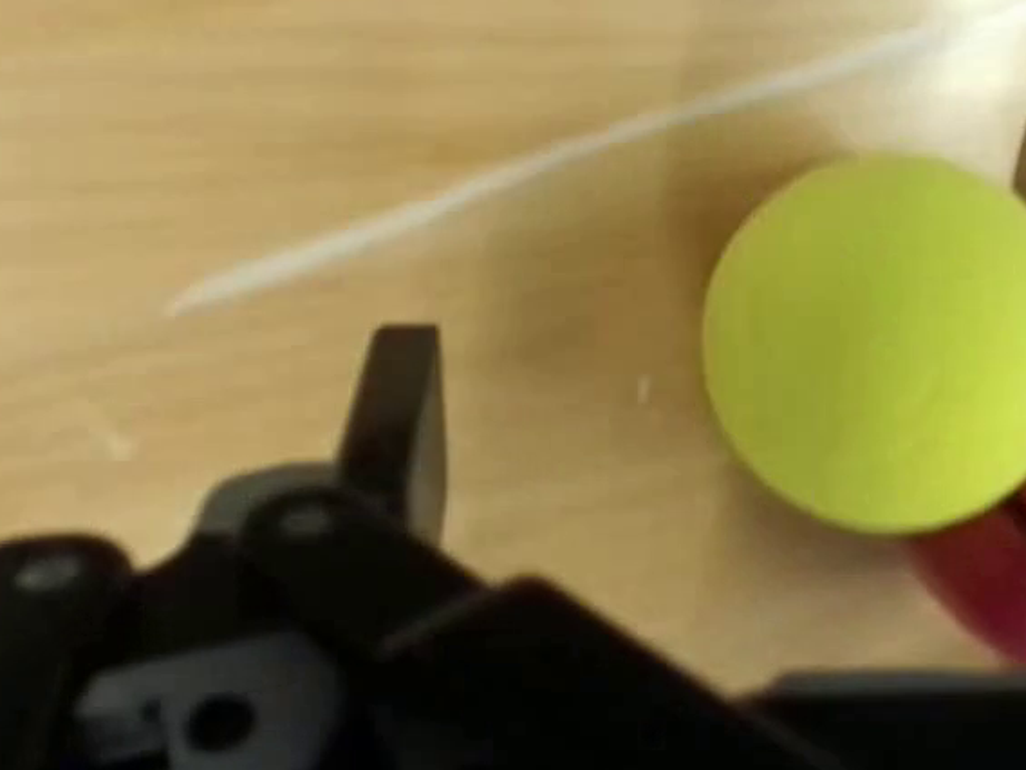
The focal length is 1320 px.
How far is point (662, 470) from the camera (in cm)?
24.2
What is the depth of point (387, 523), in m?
0.11
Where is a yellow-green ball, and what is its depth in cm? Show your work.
Location: (893, 306)
Edge pixels: (893, 156), (893, 532)
Size in pixels = 532 - 156 = 376 px
Actual size ≈ 5.7 cm
Distance from the camera = focal length × actual size / size in pixels = 1320 × 5.7 / 376 = 20.0 cm
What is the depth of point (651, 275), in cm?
23.1
